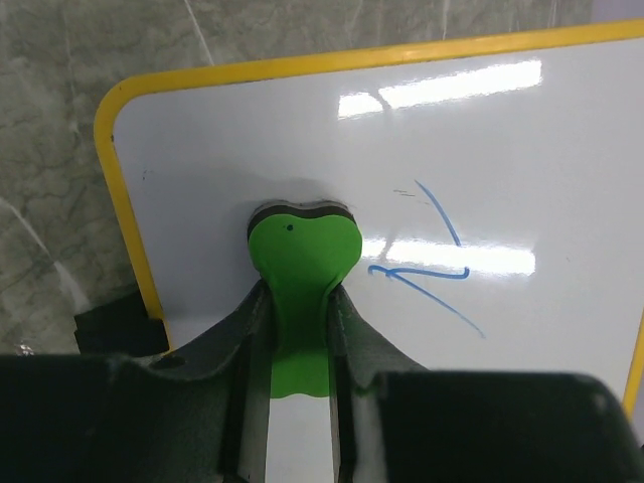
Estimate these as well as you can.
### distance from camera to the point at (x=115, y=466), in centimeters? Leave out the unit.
3.5

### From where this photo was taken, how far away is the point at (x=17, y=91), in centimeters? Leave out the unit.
13.2

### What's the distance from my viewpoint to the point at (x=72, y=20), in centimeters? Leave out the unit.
13.8

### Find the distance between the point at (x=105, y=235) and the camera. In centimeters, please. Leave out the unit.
15.9

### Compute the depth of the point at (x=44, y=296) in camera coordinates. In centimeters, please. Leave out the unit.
14.8

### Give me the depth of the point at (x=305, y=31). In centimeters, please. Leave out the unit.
20.6

